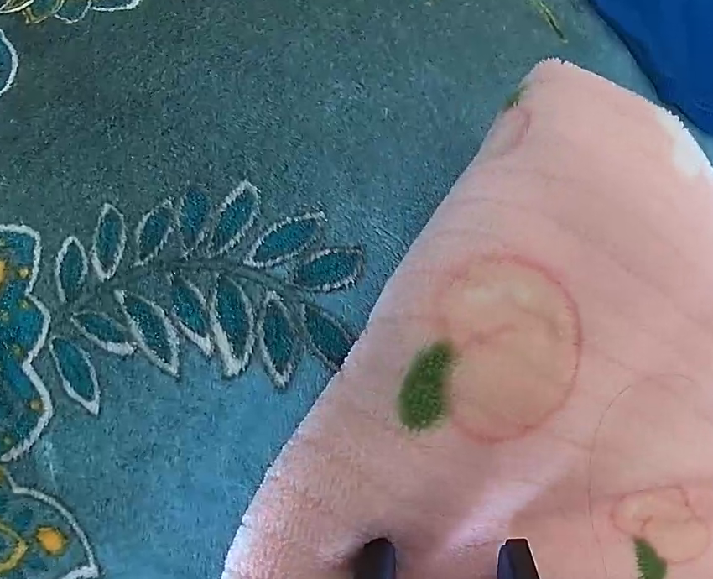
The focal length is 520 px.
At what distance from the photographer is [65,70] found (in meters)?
0.162

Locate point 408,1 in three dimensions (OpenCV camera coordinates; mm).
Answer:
(19, -149, 233)

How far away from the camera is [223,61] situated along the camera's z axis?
18.3 centimetres

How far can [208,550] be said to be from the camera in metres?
0.120

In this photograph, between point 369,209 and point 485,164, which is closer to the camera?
point 485,164

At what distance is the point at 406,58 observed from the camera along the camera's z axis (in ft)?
0.700

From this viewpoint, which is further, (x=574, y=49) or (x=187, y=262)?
(x=574, y=49)

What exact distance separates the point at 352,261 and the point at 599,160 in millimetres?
84

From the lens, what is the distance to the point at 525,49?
249mm

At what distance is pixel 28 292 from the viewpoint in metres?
0.130

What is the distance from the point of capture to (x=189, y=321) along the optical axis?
0.466 feet

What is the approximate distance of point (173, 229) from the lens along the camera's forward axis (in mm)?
151

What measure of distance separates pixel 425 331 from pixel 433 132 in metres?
0.106

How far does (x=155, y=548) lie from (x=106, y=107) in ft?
0.469

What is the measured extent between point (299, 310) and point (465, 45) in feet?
0.537

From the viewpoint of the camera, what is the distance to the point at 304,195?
6.68 inches

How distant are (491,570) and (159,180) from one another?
0.493ft

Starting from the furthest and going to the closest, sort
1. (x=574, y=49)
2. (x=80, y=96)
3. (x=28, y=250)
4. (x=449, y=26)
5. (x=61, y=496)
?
(x=574, y=49) > (x=449, y=26) > (x=80, y=96) > (x=28, y=250) > (x=61, y=496)

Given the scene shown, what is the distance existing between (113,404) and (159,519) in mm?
33

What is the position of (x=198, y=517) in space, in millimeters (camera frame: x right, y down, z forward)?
(-44, 57, 123)

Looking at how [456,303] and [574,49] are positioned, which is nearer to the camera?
[456,303]

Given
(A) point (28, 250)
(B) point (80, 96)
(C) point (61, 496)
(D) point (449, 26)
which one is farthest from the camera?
(D) point (449, 26)

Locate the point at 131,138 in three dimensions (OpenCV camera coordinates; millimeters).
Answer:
(-76, -54, 158)
